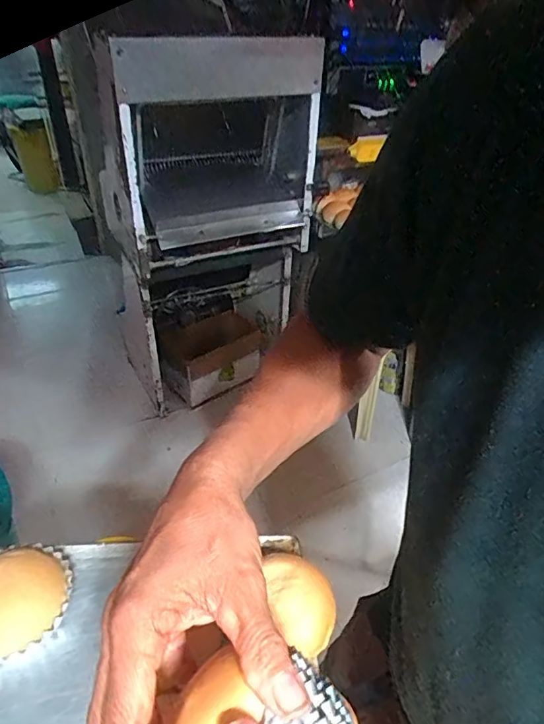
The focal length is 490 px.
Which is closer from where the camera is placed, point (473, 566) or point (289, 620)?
point (473, 566)

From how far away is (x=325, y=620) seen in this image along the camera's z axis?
1.290 feet

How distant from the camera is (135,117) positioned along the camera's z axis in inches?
45.06

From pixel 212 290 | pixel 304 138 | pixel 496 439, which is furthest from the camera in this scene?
pixel 212 290

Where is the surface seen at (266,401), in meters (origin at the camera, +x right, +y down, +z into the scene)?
(-0.004, 0.027, 0.335)

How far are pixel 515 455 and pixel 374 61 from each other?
1525mm

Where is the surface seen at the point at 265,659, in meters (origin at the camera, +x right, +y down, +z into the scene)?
(-0.003, 0.134, 0.220)

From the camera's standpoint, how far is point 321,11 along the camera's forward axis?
1.249 meters

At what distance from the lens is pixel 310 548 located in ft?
4.616

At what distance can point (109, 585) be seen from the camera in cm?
46.1

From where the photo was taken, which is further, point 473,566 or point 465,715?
point 465,715

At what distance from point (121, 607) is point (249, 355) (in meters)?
1.631

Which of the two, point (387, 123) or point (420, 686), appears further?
point (387, 123)

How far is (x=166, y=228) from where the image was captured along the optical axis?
4.242 ft

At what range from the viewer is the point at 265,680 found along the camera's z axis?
0.216m

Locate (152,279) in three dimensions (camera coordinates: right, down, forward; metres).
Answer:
(-0.353, -0.242, 1.446)

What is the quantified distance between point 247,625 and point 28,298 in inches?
93.37

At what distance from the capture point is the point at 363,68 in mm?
1405

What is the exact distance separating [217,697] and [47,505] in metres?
1.399

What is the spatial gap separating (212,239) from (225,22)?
0.740 m

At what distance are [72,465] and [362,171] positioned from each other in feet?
4.345

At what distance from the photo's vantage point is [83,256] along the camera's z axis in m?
2.705

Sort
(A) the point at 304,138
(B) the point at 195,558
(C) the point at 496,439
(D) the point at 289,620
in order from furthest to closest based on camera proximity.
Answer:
(A) the point at 304,138
(D) the point at 289,620
(B) the point at 195,558
(C) the point at 496,439
